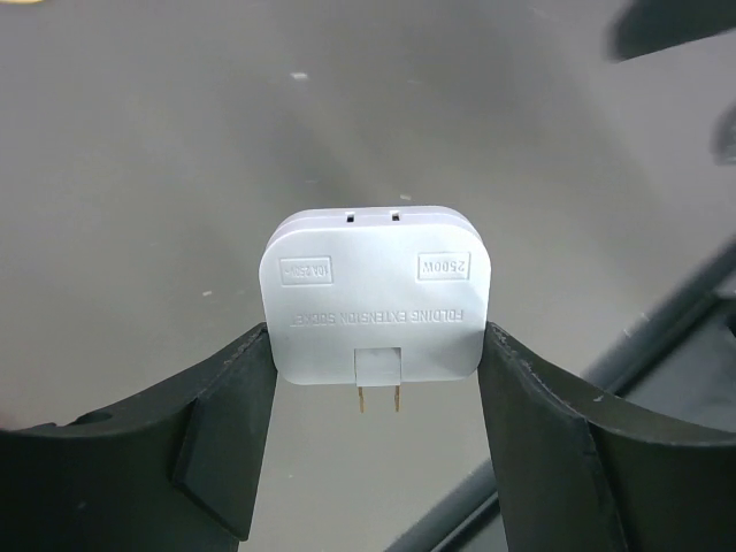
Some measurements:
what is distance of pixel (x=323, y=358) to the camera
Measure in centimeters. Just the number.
13.5
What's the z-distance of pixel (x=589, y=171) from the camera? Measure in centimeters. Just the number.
34.1
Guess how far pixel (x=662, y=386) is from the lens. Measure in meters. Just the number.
0.361
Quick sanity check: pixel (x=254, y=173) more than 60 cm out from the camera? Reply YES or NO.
NO
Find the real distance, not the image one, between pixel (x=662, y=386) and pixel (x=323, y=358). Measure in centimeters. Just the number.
34.2
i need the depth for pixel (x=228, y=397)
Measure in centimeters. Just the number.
10.0
